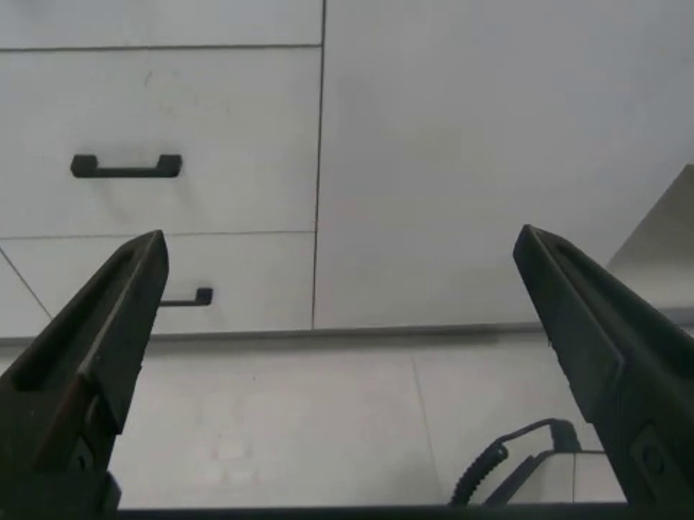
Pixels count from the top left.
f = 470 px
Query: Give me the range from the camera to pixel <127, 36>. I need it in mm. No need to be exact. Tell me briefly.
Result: The distance between the lens and pixel <127, 36> is 342 mm.
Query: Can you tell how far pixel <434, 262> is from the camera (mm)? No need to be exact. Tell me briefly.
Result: Along the camera's viewing axis, pixel <434, 262> is 588 mm out.
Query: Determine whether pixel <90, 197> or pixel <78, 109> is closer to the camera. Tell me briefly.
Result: Checking pixel <90, 197> against pixel <78, 109>, the one with less depth is pixel <78, 109>.
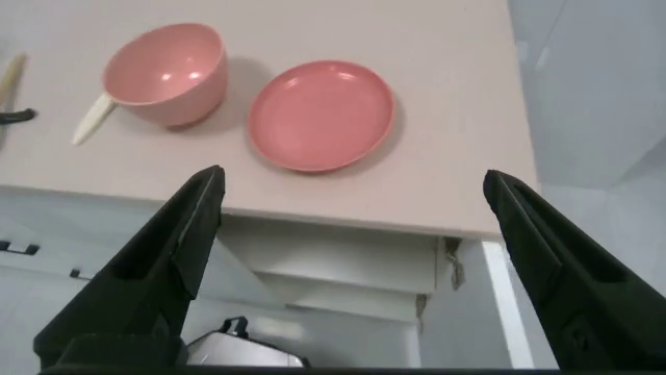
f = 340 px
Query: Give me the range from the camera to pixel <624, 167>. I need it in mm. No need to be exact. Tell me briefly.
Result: The distance between the lens and pixel <624, 167> is 1065 mm.
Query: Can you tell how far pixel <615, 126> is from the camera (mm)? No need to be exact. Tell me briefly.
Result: Along the camera's viewing axis, pixel <615, 126> is 940 mm out.
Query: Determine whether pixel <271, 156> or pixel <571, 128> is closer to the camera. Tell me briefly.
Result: Checking pixel <271, 156> against pixel <571, 128>, the one with less depth is pixel <271, 156>.
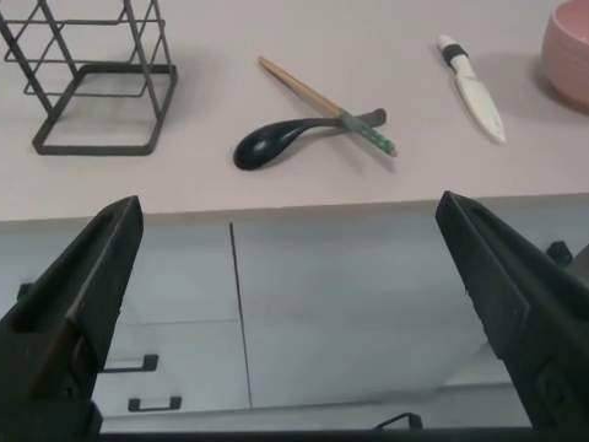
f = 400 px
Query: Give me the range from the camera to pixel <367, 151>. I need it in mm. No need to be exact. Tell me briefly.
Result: The distance between the lens and pixel <367, 151> is 370 mm.
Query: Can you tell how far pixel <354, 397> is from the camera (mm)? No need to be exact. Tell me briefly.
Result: Along the camera's viewing axis, pixel <354, 397> is 842 mm out.
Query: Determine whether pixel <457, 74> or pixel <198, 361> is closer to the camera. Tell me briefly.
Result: Checking pixel <457, 74> against pixel <198, 361>, the one with less depth is pixel <457, 74>.
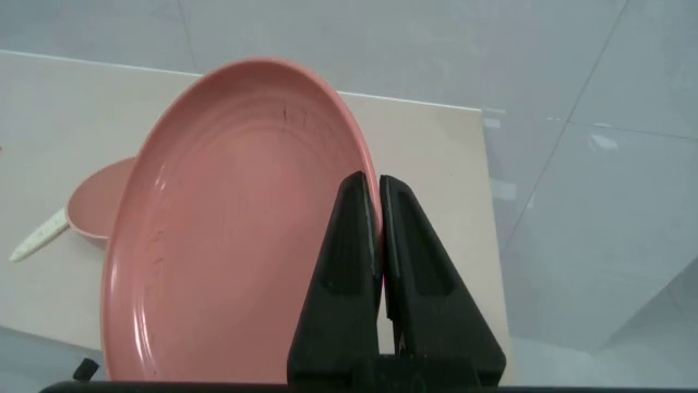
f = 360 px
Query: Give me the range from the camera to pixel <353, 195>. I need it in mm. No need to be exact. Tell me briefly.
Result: The distance between the lens and pixel <353, 195> is 108 mm.
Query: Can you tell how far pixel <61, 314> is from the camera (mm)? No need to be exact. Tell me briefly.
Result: Along the camera's viewing axis, pixel <61, 314> is 361 mm out.
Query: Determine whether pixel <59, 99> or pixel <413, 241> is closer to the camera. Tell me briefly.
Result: Checking pixel <59, 99> against pixel <413, 241>, the one with less depth is pixel <413, 241>.
